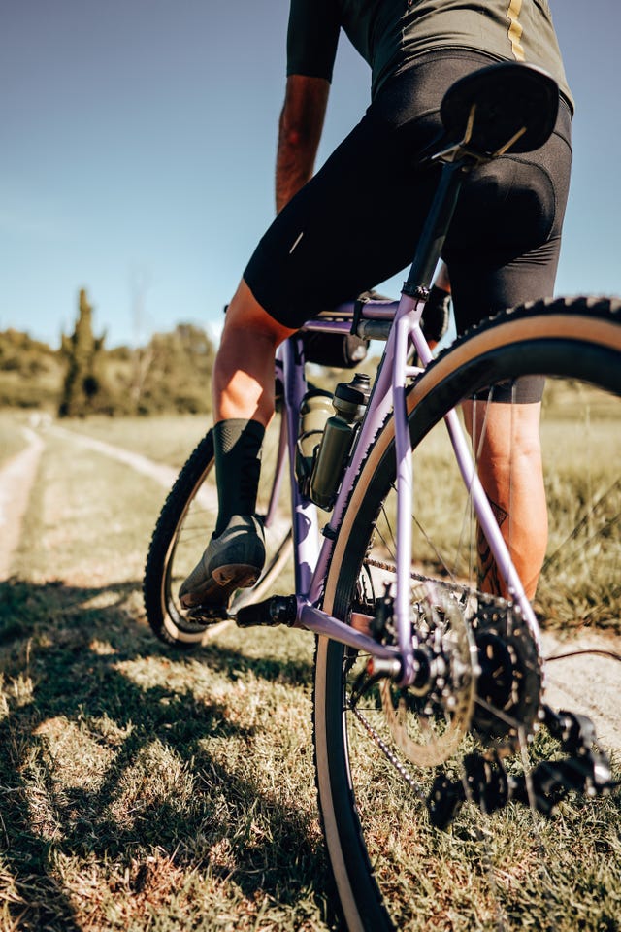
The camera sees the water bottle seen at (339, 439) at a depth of 89.3 centimetres.
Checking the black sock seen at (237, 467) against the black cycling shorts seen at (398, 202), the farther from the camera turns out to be the black sock.
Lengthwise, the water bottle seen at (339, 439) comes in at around 19.1 centimetres.
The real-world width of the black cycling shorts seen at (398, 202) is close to 40.8 centimetres.
